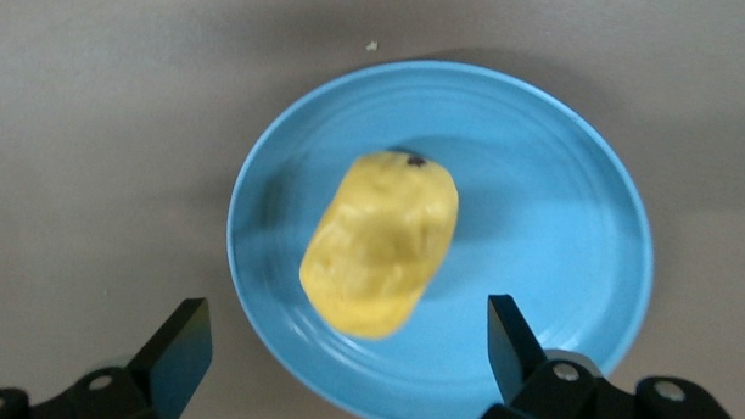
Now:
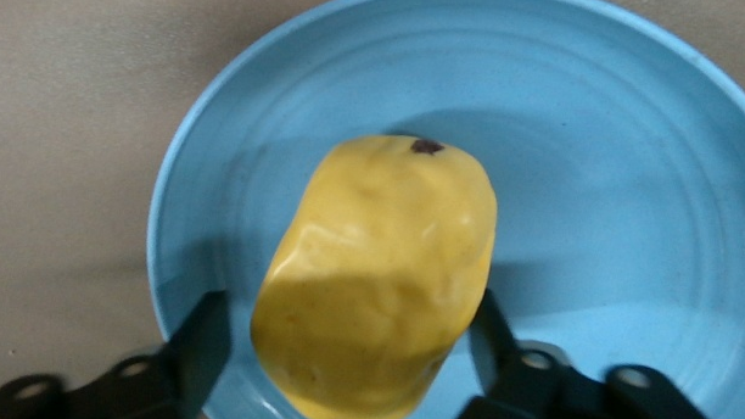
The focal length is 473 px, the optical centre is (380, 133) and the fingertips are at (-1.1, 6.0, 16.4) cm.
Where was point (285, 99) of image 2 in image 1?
[324, 123]
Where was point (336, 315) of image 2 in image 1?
[358, 261]
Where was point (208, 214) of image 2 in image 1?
[267, 195]
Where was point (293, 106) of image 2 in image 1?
[329, 128]
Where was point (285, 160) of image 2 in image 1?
[321, 160]
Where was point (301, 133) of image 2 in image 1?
[333, 145]
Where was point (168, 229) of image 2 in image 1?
[241, 202]
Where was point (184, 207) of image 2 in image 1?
[254, 188]
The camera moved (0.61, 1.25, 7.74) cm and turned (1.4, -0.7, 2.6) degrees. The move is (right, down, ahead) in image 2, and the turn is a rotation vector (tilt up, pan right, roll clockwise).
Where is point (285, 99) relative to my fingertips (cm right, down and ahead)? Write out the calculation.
Match in image 1: (324, 123)
Lens distortion: small
Corrected for the turn = (324, 123) rotated by (-1.4, 0.7, -2.6) degrees = (330, 137)
Parallax in x = 330 - 285 = 45 px
Pixels from centre = 330 - 380 = -50 px
Depth = (focal length * move right - pixels from centre * move ahead) / parallax = (473 * 0.61 - (-50) * 7.74) / 45 = (288.53 - (-387)) / 45 = 675.53 / 45 = 15.0 cm
Right of the camera = (x - centre x) * depth / focal length = (285 - 380) * 15.0 / 473 = -3.0 cm
Down from the camera = (y - centre y) * depth / focal length = (99 - 133) * 15.0 / 473 = -1.1 cm
From the fingertips = (right, down, depth) - fingertips = (-3.0, -1.1, 15.0) - (-1.1, 6.0, 16.4) = (-1.9, -7.1, -1.4) cm
Would closing now pinch that exact spot? no
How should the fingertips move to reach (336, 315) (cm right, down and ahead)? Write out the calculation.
Match in image 1: (358, 261)
Lens distortion: small
Corrected for the turn = (358, 261) rotated by (-1.4, 0.7, -2.6) degrees = (370, 274)
Parallax in y = 274 - 315 = -41 px
Pixels from centre = 274 - 133 = 141 px
Depth = (focal length * move down - pixels from centre * move ahead) / parallax = (473 * 1.25 - 141 * 7.74) / (-41) = (591.25 - 1091.34) / (-41) = -500.09 / (-41) = 12.2 cm
Right of the camera = (x - centre x) * depth / focal length = (336 - 380) * 12.2 / 473 = -1.1 cm
Down from the camera = (y - centre y) * depth / focal length = (315 - 133) * 12.2 / 473 = 4.7 cm
From the fingertips = (right, down, depth) - fingertips = (-1.1, 4.7, 12.2) - (-1.1, 6.0, 16.4) = (0.0, -1.3, -4.2) cm
Would closing now pinch that exact spot? maybe
